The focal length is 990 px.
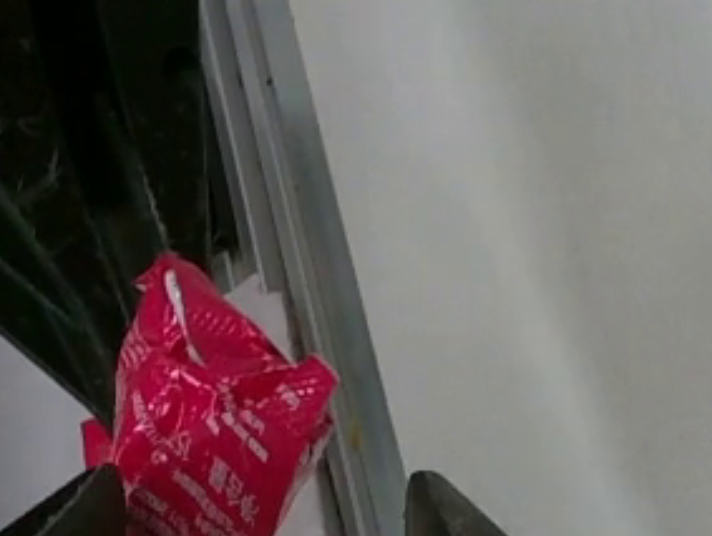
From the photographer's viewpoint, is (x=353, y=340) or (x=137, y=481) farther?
(x=353, y=340)

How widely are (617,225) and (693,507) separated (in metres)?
0.100

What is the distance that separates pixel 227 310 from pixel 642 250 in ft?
0.694

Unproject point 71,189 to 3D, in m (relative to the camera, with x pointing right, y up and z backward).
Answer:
(-0.053, 0.014, -0.182)

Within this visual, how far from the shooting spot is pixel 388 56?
44.1cm

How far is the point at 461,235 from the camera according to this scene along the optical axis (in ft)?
1.279

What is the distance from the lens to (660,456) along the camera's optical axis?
0.315m

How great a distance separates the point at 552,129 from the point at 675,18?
5.5cm

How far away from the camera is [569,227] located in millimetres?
359

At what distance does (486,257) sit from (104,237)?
0.211 m

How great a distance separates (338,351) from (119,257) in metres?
0.230

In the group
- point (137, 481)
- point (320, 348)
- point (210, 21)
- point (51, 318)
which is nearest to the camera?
point (137, 481)

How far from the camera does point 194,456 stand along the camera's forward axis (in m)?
0.147

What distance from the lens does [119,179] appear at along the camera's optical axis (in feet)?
0.638

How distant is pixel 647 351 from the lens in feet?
1.074

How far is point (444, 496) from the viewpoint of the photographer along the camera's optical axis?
127 millimetres

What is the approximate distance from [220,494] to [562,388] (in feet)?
0.714

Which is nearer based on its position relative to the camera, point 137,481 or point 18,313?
point 137,481

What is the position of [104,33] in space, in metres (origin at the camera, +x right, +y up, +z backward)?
(-0.045, 0.042, -0.180)

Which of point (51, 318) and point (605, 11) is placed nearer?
point (51, 318)

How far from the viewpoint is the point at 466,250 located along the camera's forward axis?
386 millimetres

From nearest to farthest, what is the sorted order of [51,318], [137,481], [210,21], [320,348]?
1. [137,481]
2. [51,318]
3. [320,348]
4. [210,21]

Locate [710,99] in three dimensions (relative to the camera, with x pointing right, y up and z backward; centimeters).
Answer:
(11.7, 5.5, -33.8)
